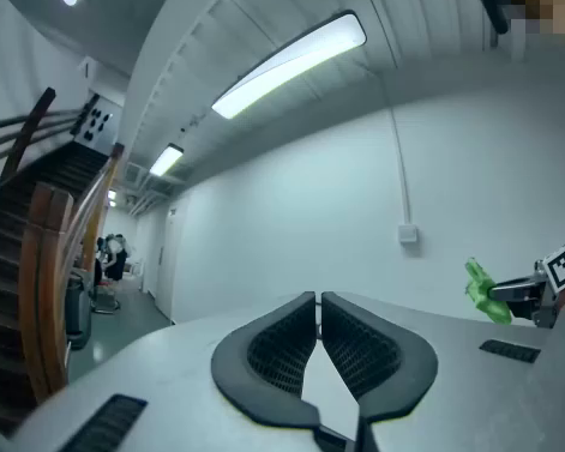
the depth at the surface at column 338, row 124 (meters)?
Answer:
1.13 m from the camera.
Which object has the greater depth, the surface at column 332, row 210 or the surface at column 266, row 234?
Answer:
It would be the surface at column 266, row 234.
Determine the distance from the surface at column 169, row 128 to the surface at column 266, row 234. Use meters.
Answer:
Estimated: 1.94 m.
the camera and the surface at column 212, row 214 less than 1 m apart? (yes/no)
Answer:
No
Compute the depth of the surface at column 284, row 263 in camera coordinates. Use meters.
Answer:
Roughly 1.25 m from the viewpoint.
